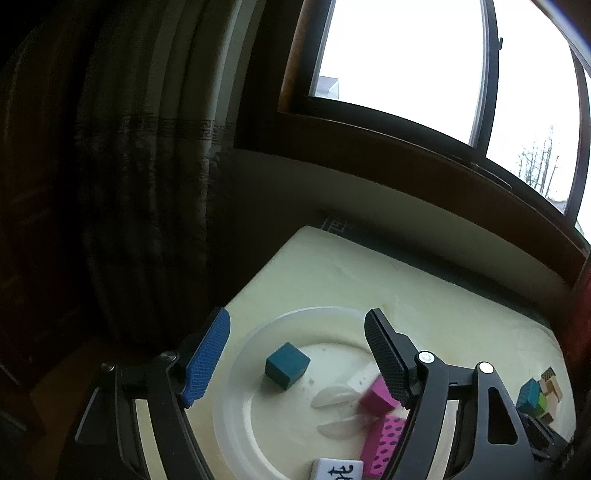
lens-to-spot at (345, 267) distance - 372 mm
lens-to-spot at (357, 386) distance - 194 mm
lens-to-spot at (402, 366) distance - 69 mm
